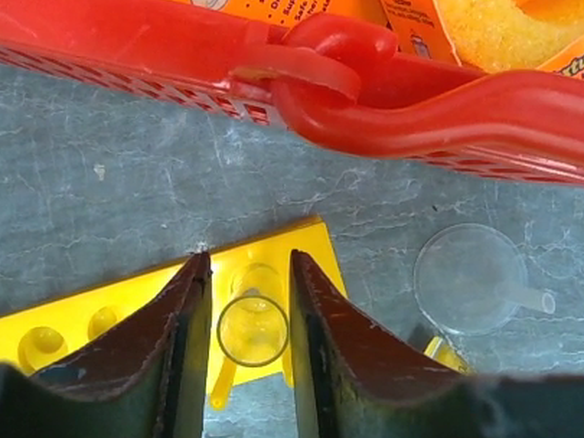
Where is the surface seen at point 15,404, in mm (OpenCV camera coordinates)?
(-18, 12, 36)

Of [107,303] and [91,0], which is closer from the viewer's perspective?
[91,0]

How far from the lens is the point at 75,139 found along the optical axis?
0.327m

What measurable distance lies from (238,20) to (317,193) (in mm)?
238

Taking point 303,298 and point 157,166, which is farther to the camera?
point 157,166

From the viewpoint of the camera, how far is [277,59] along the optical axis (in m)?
0.079

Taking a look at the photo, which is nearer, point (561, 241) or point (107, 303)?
point (107, 303)

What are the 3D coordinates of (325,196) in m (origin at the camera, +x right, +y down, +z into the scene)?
(0.019, -0.013, 0.328)

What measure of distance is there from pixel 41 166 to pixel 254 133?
0.129 metres

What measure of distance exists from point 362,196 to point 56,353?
18.2 centimetres

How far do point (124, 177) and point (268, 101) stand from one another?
25.0 centimetres

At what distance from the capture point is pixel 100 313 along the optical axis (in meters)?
0.236

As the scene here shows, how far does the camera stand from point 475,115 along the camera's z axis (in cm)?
8.5

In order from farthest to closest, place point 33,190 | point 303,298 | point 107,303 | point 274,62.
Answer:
point 33,190
point 107,303
point 303,298
point 274,62

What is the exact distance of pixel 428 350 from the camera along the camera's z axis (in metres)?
0.313

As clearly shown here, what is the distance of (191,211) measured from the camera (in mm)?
327

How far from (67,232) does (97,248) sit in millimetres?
21

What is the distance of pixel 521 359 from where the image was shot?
0.328 meters

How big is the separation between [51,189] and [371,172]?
18.8 centimetres

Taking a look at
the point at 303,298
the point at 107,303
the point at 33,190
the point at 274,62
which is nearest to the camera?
the point at 274,62

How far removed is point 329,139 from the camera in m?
0.087

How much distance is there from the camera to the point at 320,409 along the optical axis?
3.36 inches

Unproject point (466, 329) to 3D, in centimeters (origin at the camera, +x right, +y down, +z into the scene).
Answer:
(9.8, 6.2, 32.8)
